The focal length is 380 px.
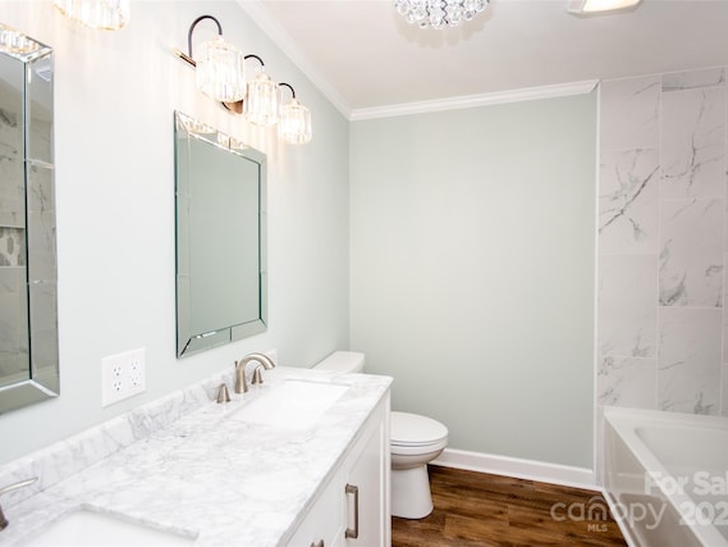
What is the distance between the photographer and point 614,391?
225cm

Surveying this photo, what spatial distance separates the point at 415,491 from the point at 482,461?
0.67 metres

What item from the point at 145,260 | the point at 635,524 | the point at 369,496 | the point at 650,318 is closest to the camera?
the point at 145,260

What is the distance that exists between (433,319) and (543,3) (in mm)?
1772

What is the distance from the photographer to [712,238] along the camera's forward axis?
2094 millimetres

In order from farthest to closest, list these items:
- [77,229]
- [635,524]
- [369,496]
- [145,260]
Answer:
[635,524]
[369,496]
[145,260]
[77,229]

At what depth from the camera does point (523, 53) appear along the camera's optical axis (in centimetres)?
193

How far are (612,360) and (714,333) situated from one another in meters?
0.54

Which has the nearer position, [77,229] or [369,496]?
[77,229]

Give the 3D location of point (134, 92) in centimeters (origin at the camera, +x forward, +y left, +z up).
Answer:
(105, 63, 50)

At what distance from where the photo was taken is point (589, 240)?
228cm

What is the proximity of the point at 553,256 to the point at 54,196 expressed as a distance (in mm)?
2389

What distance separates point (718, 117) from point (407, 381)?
7.83ft

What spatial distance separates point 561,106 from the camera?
90.9 inches

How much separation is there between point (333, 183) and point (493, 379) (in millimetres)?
1644

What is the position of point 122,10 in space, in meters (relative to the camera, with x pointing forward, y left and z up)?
(0.85, 0.54, 0.59)

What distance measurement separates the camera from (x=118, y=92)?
39.3 inches

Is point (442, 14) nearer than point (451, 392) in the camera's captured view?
Yes

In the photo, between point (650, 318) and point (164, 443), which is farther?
point (650, 318)

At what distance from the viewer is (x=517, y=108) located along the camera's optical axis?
238cm

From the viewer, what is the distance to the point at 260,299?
5.33ft

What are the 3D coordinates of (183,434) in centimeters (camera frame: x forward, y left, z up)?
(105, 50, -45)

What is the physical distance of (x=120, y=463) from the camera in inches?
35.4
